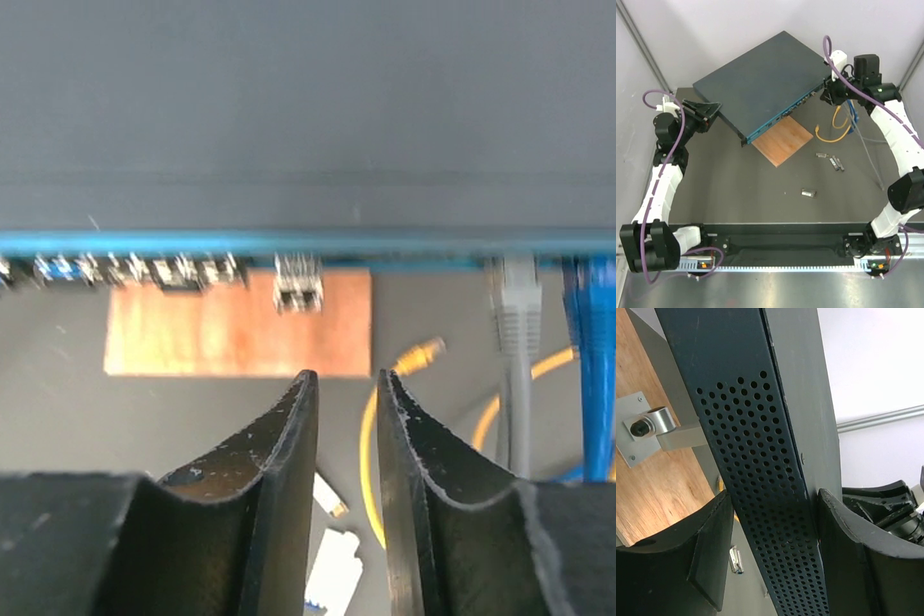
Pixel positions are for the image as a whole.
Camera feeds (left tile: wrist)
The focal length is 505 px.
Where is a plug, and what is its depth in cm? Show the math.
Pixel: (298, 283)
Edges: (273, 283), (321, 283)
Span in the image = 321 - 273 = 48 px
Physical span ~ 1.4 cm
Distance from the camera = focal length * physical span / span in the image = 505 * 1.4 / 48 = 14.7 cm
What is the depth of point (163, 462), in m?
0.416
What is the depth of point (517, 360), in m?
0.156
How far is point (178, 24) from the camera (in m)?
0.145
